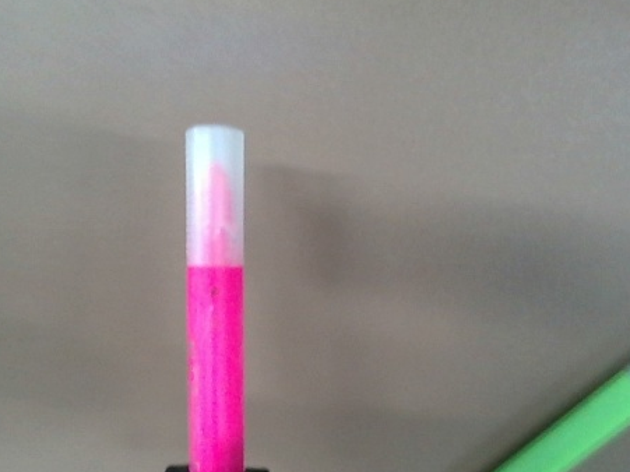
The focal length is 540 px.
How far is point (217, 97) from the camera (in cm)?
19.7
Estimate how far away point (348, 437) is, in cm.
24.0
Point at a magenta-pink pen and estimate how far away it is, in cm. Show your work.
Position in the image: (214, 150)
Opposite edges: (189, 371), (242, 371)
Size in pixels = 242 − 189 = 53 px
Actual size ≈ 1.4 cm
Depth = focal length × actual size ÷ size in pixels = 540 × 1.4 ÷ 53 = 14.3 cm
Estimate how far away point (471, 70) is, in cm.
18.6
